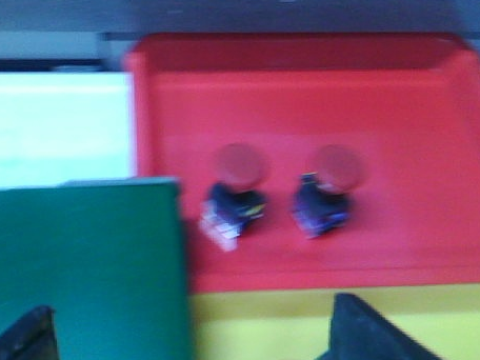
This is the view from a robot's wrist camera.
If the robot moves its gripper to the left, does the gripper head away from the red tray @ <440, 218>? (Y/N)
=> Y
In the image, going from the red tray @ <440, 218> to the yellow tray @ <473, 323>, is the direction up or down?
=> down
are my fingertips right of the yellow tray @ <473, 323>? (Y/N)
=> N
